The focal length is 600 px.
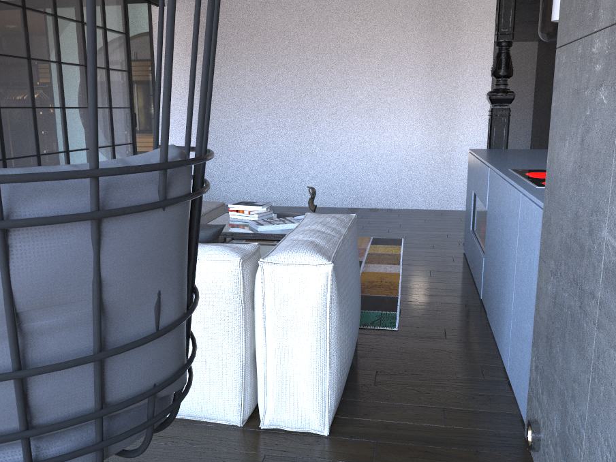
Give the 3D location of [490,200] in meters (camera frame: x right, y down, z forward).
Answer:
(1.04, -0.17, 3.46)

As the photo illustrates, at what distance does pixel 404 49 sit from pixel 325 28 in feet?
3.05

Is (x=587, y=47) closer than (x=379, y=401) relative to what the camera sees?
Yes

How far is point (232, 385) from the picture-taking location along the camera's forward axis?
7.28 ft

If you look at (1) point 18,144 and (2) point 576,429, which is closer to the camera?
(2) point 576,429

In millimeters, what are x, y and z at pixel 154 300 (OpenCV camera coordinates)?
(-242, 110, 944)

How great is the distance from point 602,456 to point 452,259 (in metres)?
3.49

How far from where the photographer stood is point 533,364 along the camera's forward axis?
2087 millimetres

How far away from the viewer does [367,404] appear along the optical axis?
2.42 m

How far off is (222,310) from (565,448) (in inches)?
46.2

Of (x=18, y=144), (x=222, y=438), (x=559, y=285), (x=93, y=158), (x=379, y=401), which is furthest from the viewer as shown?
(x=18, y=144)

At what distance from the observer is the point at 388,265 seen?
4.56m

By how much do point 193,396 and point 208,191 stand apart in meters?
5.49

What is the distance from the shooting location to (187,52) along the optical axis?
23.8ft

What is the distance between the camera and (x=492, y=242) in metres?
3.31

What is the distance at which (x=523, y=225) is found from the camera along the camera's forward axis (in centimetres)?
242

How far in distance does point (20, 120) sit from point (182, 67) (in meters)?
2.99

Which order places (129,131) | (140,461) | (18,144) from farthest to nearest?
1. (129,131)
2. (18,144)
3. (140,461)

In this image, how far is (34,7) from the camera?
187 inches

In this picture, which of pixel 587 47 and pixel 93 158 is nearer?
pixel 93 158

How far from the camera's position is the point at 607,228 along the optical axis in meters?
1.36

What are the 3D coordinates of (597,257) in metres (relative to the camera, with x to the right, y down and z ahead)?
(0.67, 0.06, 1.42)

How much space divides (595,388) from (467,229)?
3408 millimetres
